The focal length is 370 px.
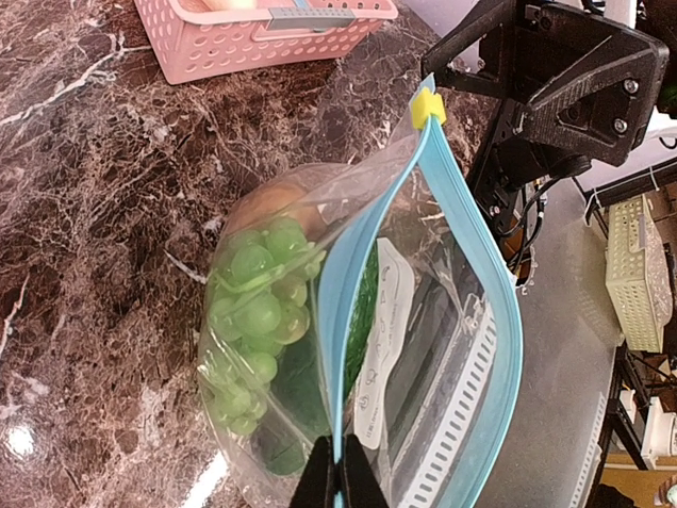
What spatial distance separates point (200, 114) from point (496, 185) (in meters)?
0.333

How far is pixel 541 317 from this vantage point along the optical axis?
16.43 inches

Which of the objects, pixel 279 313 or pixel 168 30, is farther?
pixel 168 30

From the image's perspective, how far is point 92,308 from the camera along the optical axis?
0.621ft

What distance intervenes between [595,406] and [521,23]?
1.946 ft

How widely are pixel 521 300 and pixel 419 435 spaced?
8.35 inches

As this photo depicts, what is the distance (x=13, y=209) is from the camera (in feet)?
0.560

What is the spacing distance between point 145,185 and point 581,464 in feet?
2.220

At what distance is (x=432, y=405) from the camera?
0.979ft

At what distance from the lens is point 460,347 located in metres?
0.327

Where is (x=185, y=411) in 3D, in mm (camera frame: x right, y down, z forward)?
(-97, 100, 204)

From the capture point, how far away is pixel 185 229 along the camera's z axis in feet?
0.761

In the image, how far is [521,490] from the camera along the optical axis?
33.9 centimetres

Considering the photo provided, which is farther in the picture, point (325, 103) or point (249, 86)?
point (325, 103)

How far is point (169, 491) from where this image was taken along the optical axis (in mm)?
183

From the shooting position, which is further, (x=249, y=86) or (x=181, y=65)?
(x=249, y=86)

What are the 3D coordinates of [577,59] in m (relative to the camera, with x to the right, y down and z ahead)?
(0.124, -0.100, 0.142)

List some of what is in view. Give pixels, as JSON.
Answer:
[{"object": "teal zipper", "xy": [345, 318]}]
